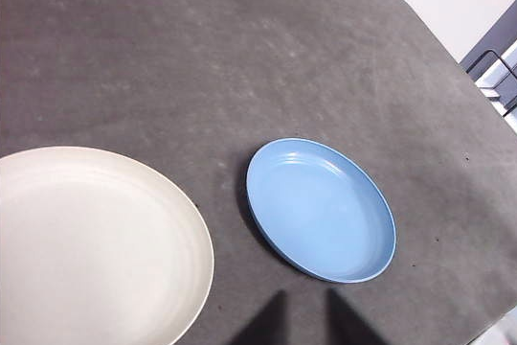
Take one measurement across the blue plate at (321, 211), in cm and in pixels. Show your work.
True size: about 19.5 cm
Edge pixels: (253, 155), (386, 266)
Size in pixels = sqrt((386 - 253)^2 + (266 - 155)^2) = 173 px
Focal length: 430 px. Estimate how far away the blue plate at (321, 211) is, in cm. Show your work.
Depth = focal length * true size / size in pixels = 430 * 19.5 / 173 = 48.5 cm
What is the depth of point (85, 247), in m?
0.362
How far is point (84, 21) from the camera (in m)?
0.515
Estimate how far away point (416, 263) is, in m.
0.563
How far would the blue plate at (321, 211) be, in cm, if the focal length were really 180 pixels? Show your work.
Depth = focal length * true size / size in pixels = 180 * 19.5 / 173 = 20.3 cm
